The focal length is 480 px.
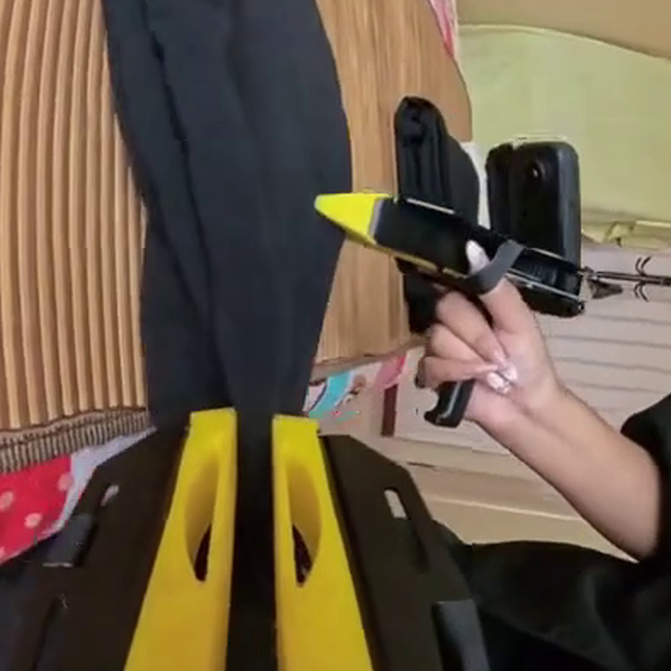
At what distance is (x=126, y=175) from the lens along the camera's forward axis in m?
0.197

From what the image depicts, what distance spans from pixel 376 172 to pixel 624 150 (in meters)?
2.022

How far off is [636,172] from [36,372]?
2.517 m

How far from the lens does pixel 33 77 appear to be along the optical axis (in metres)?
0.148

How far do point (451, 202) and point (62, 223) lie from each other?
624 millimetres

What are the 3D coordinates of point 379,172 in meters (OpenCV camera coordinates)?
(0.059, -0.208, 0.606)

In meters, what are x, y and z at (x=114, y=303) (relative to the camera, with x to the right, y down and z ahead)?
(-0.093, -0.016, 0.192)

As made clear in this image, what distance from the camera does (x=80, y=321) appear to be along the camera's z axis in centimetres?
17.5

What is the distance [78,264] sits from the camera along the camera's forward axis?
6.86 inches

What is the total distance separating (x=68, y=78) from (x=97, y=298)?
94 mm

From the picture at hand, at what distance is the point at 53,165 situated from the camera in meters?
0.162

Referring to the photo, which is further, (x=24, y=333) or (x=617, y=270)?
(x=617, y=270)

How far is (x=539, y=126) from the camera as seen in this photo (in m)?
2.047

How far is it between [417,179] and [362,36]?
0.714 feet

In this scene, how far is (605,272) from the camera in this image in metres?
2.428

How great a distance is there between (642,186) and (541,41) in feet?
2.616

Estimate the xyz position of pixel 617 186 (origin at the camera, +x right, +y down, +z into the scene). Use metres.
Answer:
(1.317, -0.734, 2.038)

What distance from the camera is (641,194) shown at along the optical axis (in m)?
2.018

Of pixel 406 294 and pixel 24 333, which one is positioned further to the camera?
pixel 406 294

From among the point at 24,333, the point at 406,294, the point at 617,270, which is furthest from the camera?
the point at 617,270

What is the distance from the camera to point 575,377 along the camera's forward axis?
257.1 cm

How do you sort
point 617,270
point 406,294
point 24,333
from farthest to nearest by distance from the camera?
point 617,270
point 406,294
point 24,333
